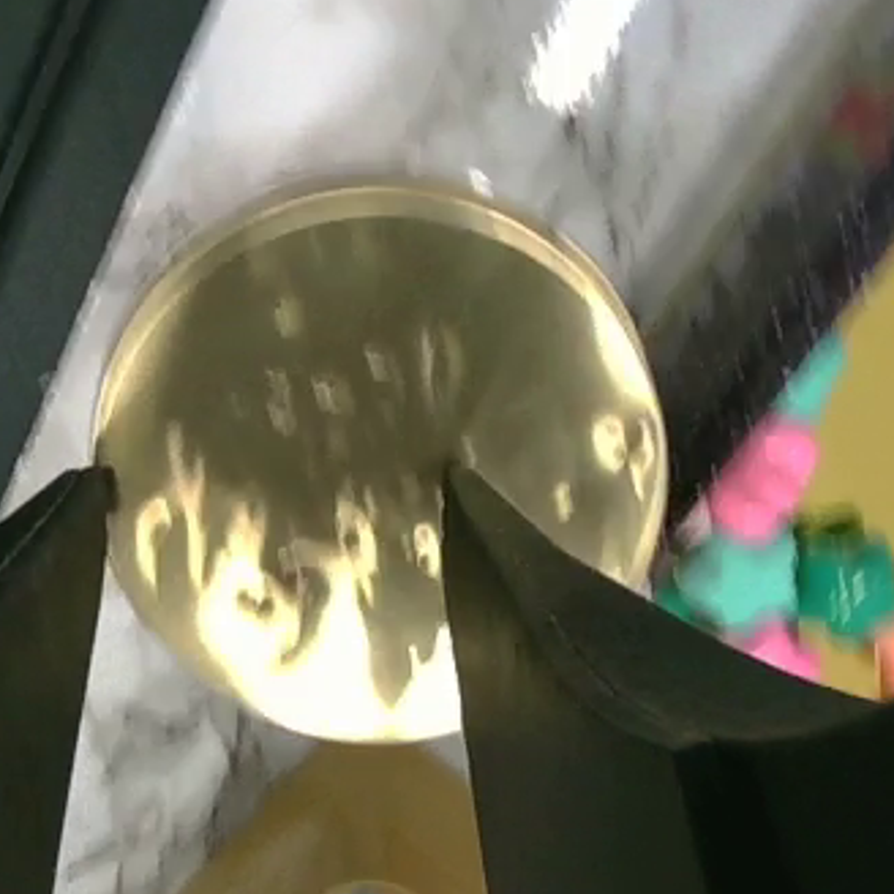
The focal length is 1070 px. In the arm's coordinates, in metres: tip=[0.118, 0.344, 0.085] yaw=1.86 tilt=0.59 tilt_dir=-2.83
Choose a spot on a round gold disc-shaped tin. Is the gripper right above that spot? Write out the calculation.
Round gold disc-shaped tin: at (366, 336)
Spot straight below the gripper: (272, 489)
Error right in the image ≈ 0.014 m
Error up in the image ≈ 0.022 m
Image right, in the arm's axes = (cos(yaw), sin(yaw)) = (cos(1.86), sin(1.86)) = (-0.285, 0.958)
Image up, in the arm's axes = (-sin(yaw), cos(yaw)) = (-0.958, -0.285)
Move = error right × image right + error up × image up = 0.014 × (-0.285, 0.958) + 0.022 × (-0.958, -0.285) = (-0.025, 0.007) m
Target = tip + move = (0.118, 0.344) + (-0.025, 0.007) = (0.093, 0.351) m
Length of the move = √((-0.025)² + 0.007²) = 0.026 m
Lined up (within 0.02 m)? 0.026 ≥ 0.02, so no
